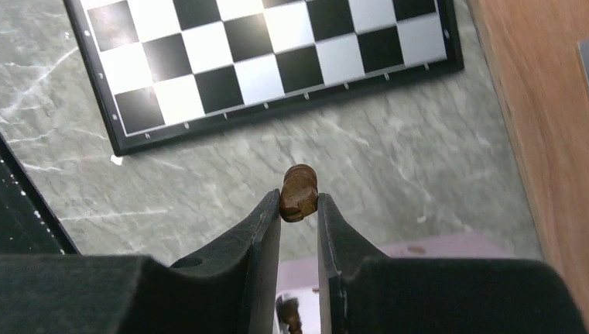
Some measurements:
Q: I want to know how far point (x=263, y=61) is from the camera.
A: 252 mm
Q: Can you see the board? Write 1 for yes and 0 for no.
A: 1
